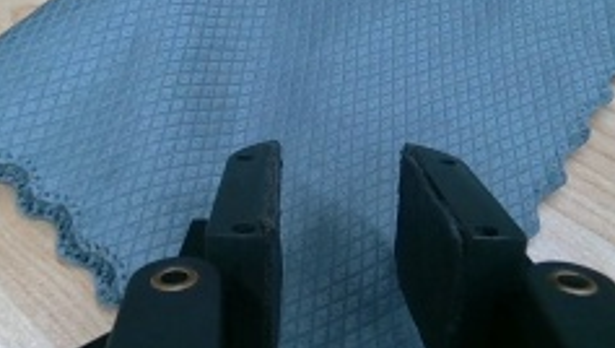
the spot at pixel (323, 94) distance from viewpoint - 134 millimetres
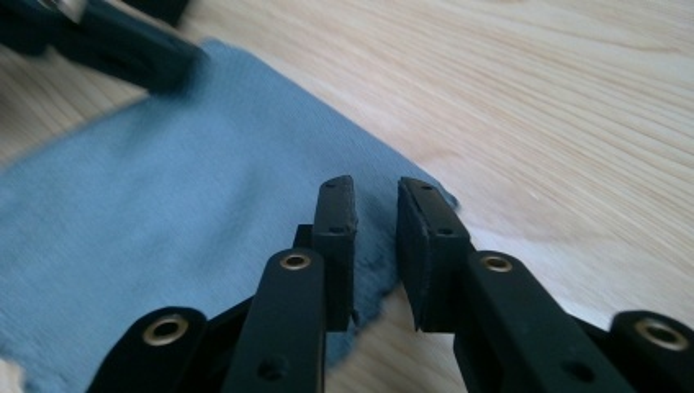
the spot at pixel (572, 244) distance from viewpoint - 109 millimetres
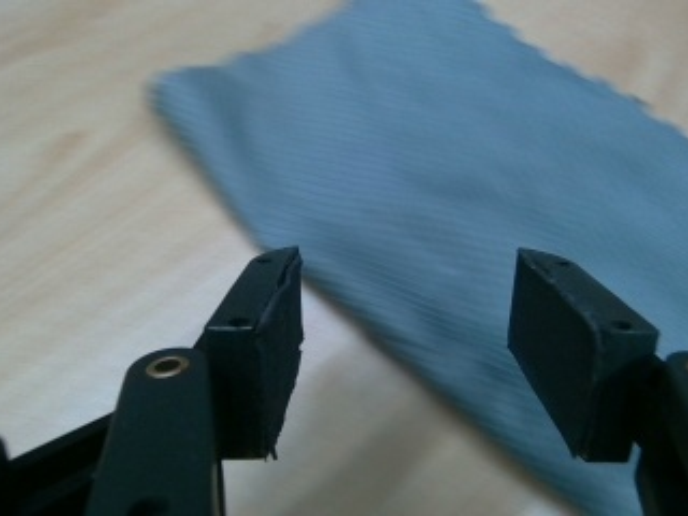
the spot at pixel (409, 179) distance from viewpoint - 151 millimetres
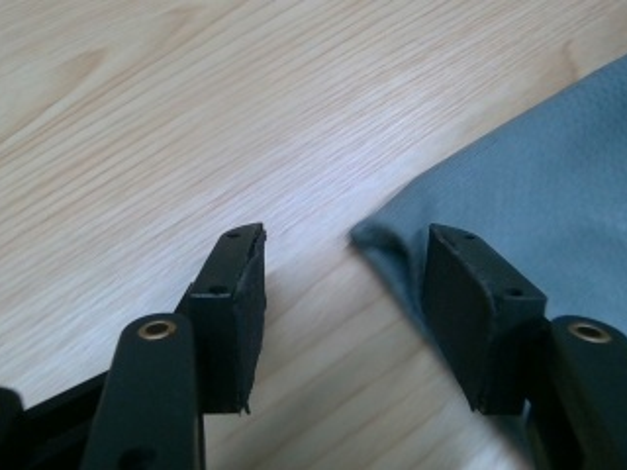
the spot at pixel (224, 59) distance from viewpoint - 145 millimetres
